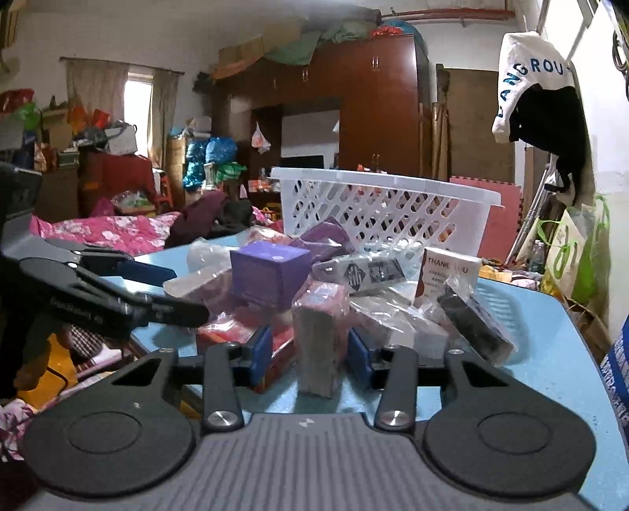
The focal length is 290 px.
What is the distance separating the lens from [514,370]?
6.93 inches

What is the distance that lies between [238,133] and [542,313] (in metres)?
3.614

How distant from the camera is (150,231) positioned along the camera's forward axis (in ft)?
5.169

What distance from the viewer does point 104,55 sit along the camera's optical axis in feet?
7.259

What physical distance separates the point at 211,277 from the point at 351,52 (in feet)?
9.599

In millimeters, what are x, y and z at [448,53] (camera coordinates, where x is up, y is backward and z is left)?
(2200, -2228, -1427)

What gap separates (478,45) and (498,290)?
3187 millimetres

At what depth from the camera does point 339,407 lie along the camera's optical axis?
15.1 centimetres

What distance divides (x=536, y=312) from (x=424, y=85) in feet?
8.871

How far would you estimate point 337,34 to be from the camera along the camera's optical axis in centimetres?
226.4

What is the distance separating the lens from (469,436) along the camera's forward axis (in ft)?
0.151

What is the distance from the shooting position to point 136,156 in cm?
269.6

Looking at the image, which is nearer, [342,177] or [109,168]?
[342,177]

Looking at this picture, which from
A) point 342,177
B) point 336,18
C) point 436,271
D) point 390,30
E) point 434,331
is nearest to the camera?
point 434,331

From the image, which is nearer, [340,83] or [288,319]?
[288,319]

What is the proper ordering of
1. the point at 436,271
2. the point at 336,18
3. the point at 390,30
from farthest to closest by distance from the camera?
the point at 336,18
the point at 390,30
the point at 436,271

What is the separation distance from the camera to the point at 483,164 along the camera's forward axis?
2.351m

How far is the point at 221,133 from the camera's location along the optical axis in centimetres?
342.5

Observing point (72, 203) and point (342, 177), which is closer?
point (342, 177)

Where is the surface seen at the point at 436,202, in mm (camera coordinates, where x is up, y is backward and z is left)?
(61, -269, -124)

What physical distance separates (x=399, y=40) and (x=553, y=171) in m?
1.914

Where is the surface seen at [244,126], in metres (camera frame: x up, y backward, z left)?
(1.649, -3.189, 0.808)

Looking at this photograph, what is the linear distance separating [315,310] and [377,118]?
263.1 cm
